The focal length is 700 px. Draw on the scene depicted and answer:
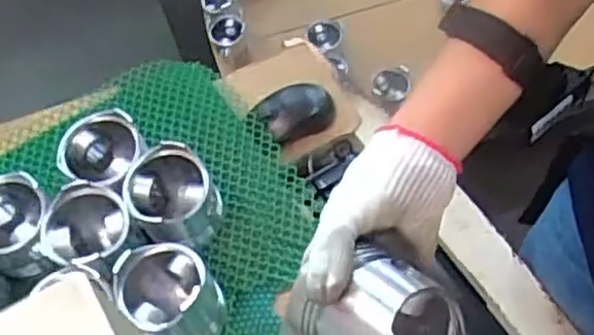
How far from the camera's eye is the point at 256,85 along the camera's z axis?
814mm

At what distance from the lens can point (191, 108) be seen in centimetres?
74.9

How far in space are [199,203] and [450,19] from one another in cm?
26.9

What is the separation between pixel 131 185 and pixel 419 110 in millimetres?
298

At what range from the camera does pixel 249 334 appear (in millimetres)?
615

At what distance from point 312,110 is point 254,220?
0.178 m

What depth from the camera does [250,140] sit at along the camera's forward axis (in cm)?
73.3

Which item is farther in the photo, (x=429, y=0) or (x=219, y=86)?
(x=429, y=0)

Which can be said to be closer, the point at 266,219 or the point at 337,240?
the point at 337,240

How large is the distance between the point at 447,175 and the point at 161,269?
279mm

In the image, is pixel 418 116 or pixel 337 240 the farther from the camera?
pixel 418 116

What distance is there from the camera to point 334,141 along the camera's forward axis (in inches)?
31.74

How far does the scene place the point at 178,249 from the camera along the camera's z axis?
0.594m

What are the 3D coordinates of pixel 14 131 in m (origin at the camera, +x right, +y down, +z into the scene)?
(-0.698, -0.089, 1.759)

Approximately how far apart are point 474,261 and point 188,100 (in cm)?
34.4

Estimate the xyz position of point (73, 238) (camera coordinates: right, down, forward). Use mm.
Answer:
(-200, 64, 633)

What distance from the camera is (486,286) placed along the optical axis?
71.2 centimetres

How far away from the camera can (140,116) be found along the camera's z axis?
73.1 centimetres

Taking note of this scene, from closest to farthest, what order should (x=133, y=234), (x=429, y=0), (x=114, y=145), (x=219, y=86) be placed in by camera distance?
1. (x=133, y=234)
2. (x=114, y=145)
3. (x=219, y=86)
4. (x=429, y=0)

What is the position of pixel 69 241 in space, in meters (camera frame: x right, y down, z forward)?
(-0.201, 0.066, 0.624)

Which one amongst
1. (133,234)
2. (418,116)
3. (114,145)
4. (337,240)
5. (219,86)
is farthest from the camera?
(219,86)

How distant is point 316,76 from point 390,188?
0.422 m

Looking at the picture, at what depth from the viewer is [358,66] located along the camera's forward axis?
147.8 centimetres
